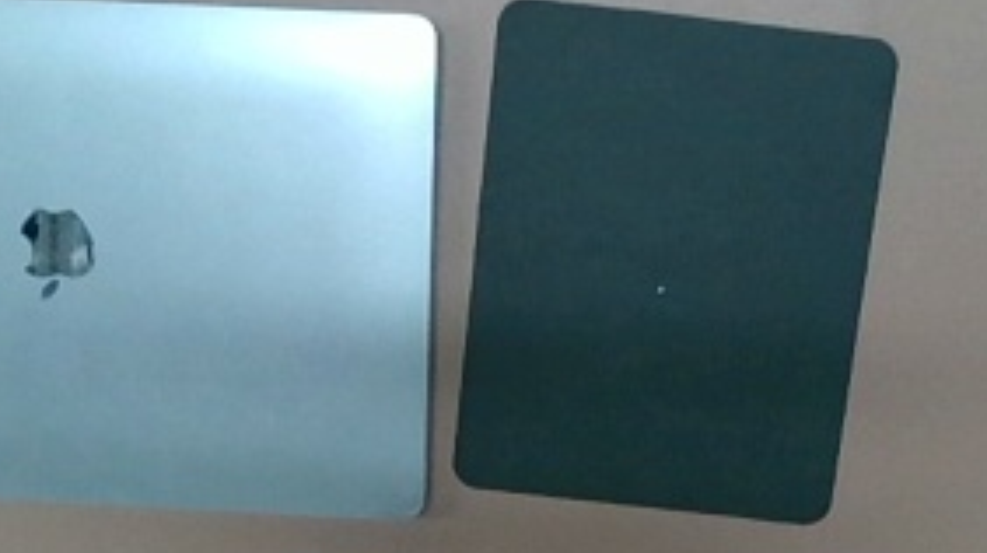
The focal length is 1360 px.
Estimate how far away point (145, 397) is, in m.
0.57
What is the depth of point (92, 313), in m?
0.56
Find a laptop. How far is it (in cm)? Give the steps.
Pixel: (96, 253)
Edges: (46, 497), (68, 0)
Size in the image = √((68 - 46)² + (497 - 0)²) = 497 px
Physical size ≈ 20.8 cm
Distance = focal length · physical size / size in the image = 1360 · 20.8 / 497 = 56.9 cm
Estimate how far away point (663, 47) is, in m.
0.55
